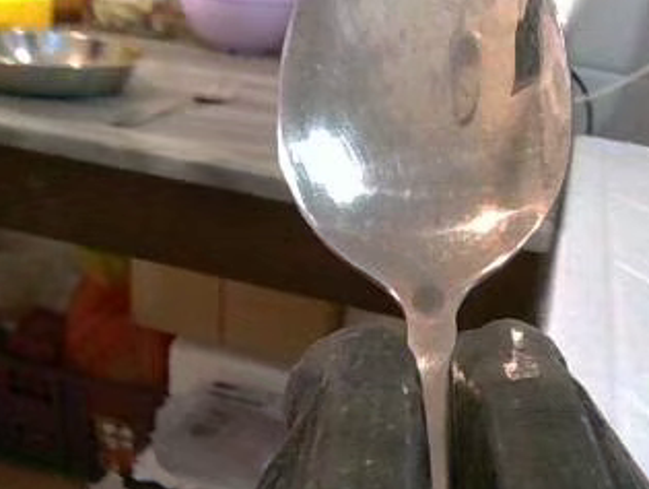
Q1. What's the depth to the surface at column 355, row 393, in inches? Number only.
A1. 2.9

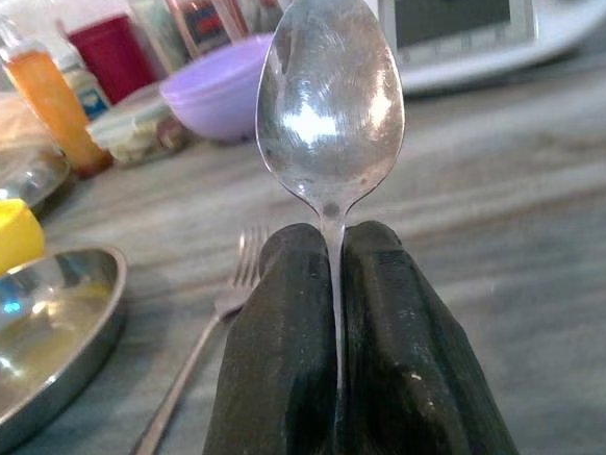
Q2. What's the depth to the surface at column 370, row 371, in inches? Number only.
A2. 2.4

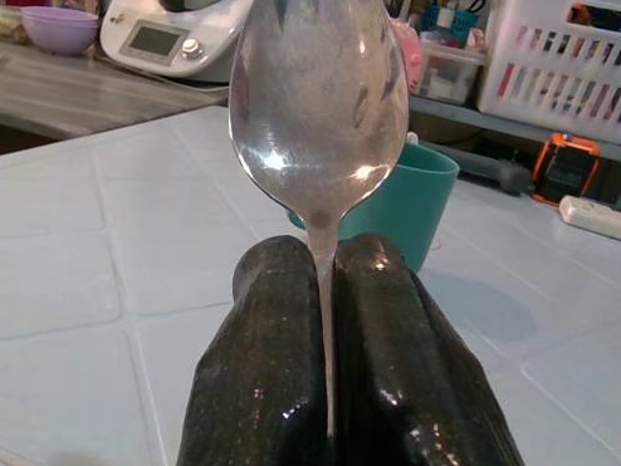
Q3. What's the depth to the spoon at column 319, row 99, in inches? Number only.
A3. 4.5

